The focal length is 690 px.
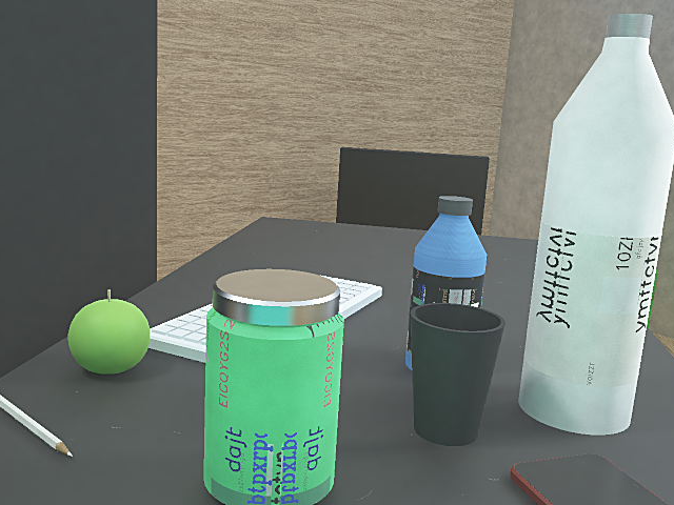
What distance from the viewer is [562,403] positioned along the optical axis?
1.742 ft

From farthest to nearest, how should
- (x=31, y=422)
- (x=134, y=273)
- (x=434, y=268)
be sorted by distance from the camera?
(x=134, y=273), (x=434, y=268), (x=31, y=422)

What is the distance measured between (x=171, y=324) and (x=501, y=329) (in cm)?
33.2

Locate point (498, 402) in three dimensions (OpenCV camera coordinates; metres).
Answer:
(0.135, 0.126, 0.577)

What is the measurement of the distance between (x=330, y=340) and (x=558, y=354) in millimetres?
224

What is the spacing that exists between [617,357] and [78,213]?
2.874 ft

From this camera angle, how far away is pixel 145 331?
1.904 ft

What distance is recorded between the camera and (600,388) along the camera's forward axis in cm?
52.1

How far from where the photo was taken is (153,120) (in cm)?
136.4

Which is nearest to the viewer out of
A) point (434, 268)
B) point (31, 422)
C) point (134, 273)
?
point (31, 422)

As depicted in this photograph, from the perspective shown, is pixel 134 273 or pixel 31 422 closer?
pixel 31 422

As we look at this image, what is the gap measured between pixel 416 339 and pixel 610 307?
14.6cm

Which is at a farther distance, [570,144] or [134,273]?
[134,273]

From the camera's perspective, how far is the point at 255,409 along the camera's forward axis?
380mm

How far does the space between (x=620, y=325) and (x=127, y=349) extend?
38.7 centimetres

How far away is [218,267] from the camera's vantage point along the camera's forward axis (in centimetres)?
96.0

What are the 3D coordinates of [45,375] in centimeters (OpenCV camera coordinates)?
(-24.6, 10.4, 57.5)

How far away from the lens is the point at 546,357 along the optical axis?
1.759 feet

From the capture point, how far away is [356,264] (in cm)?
102.7

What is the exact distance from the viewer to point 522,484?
1.456 ft

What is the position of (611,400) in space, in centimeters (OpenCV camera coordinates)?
(20.8, 11.2, 52.5)

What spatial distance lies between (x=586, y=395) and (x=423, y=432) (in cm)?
12.9
